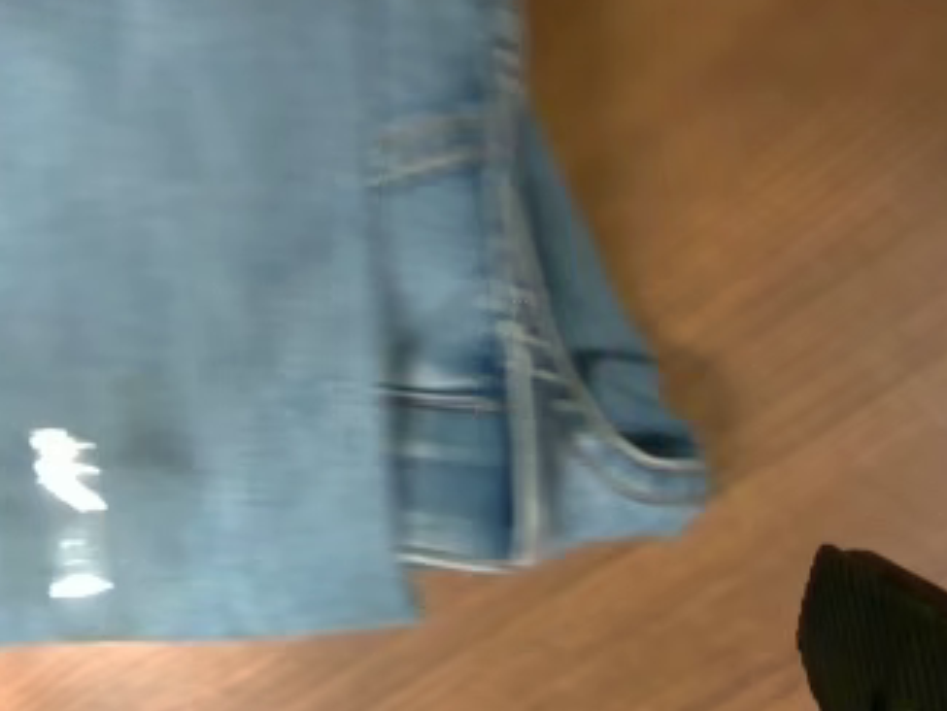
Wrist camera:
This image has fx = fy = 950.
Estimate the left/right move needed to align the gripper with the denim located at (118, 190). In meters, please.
0.063 left
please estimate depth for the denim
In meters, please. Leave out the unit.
0.232
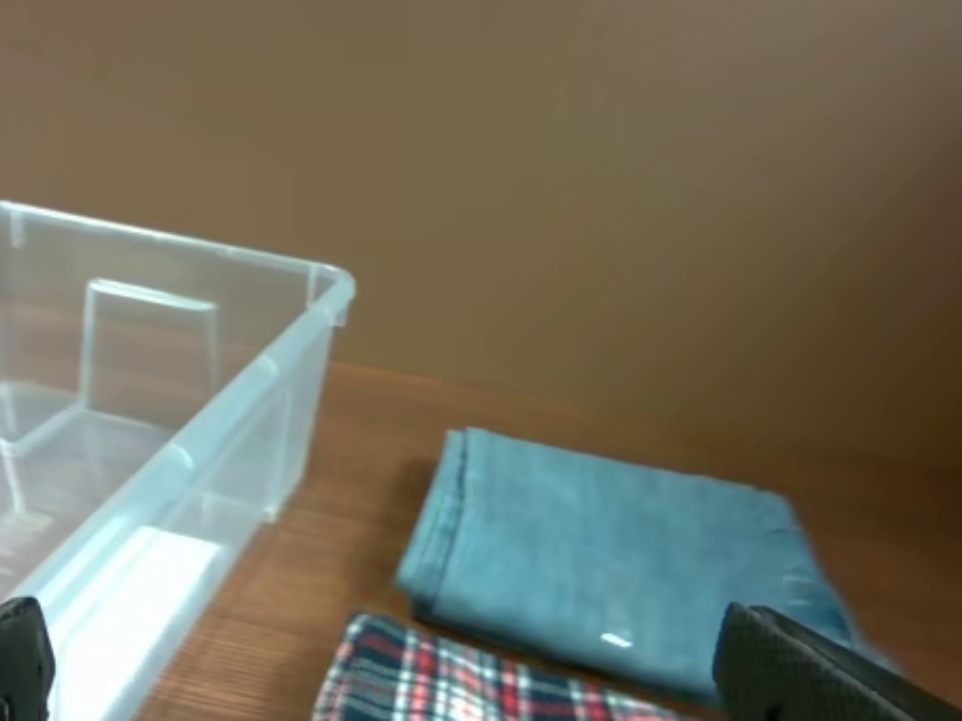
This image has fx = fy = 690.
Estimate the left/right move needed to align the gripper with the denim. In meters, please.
0.098 right
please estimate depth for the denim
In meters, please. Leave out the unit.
0.373
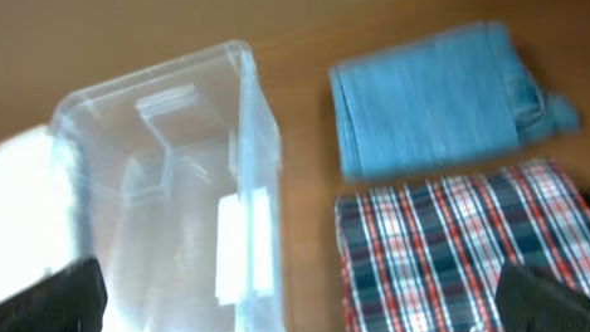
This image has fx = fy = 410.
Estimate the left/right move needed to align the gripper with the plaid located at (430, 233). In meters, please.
0.113 right
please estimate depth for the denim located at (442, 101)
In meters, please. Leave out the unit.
0.478
